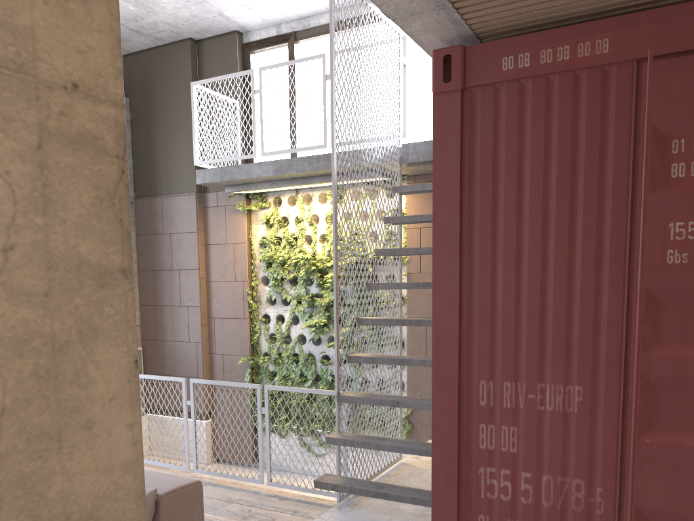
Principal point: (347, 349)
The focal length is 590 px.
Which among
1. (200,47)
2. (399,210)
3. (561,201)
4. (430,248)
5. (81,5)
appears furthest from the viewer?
(200,47)

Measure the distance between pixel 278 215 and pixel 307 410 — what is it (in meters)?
2.57

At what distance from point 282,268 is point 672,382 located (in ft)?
18.0

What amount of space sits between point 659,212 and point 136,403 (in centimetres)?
265

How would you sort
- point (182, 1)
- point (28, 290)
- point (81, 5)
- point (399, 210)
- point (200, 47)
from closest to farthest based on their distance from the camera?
point (28, 290), point (81, 5), point (399, 210), point (182, 1), point (200, 47)

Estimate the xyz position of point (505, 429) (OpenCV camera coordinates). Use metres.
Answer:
(0.90, 0.45, 3.37)

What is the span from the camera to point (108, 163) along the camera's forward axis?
1.15 metres

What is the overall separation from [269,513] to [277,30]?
19.3ft

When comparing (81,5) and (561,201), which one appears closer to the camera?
(81,5)

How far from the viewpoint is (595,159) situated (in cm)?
301

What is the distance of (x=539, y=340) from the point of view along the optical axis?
3.24 metres

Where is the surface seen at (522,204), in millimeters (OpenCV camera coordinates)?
(949, -785, 3206)

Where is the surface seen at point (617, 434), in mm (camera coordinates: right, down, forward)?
(1411, 440, 3104)

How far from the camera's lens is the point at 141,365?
873 cm

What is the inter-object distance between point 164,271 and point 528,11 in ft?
21.3

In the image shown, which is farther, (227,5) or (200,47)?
(200,47)

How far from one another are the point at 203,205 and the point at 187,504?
5615 mm

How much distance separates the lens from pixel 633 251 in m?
2.98

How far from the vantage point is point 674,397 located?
9.68 ft

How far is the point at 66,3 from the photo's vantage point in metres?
1.06

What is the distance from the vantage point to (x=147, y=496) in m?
3.16

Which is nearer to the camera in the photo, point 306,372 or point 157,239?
point 306,372

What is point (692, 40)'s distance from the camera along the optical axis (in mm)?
2746
